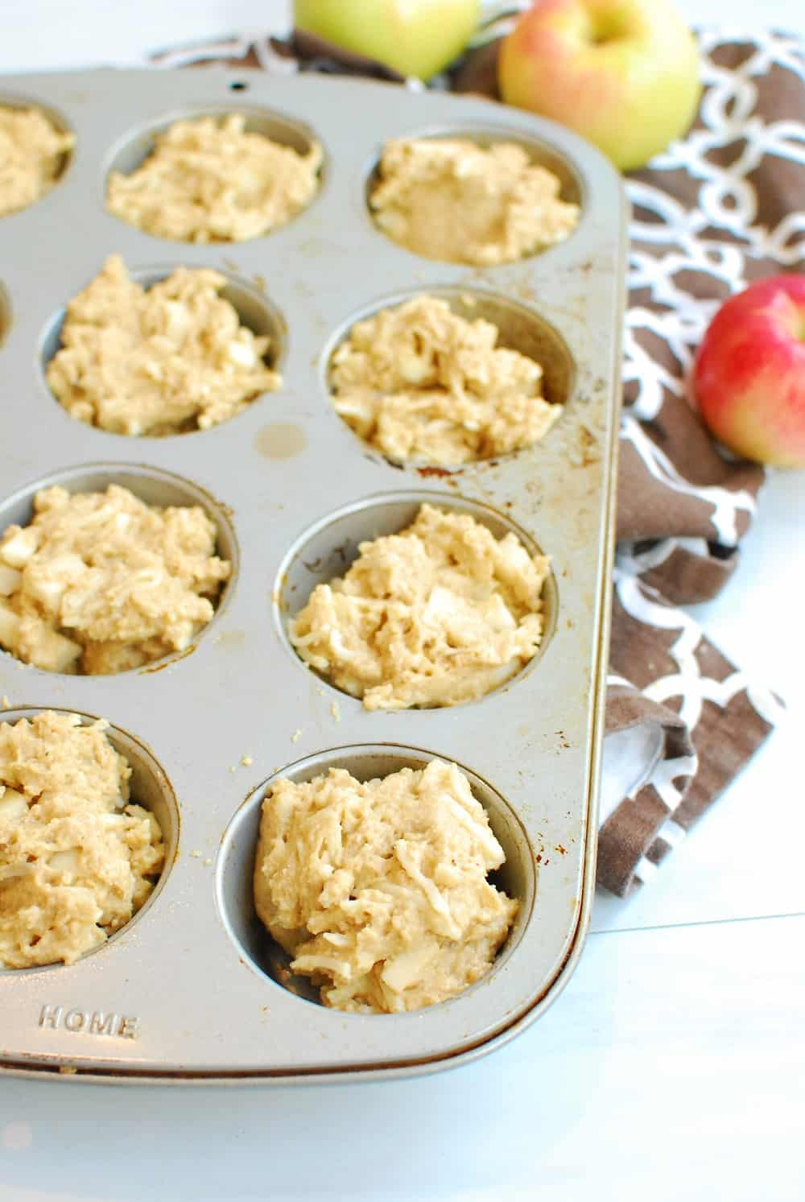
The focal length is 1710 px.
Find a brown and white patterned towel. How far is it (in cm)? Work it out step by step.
Position in the image: (662, 435)
Edges: (650, 874), (704, 33)
Apparent size = √((704 − 650)² + (874 − 33)²) = 843 px
Real size ≈ 24.0 cm
Distance from the camera = focal length × real size ÷ apparent size = 1710 × 24.0 ÷ 843 = 48.7 cm
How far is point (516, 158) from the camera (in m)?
0.510
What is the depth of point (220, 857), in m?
0.372
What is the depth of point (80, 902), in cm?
36.6
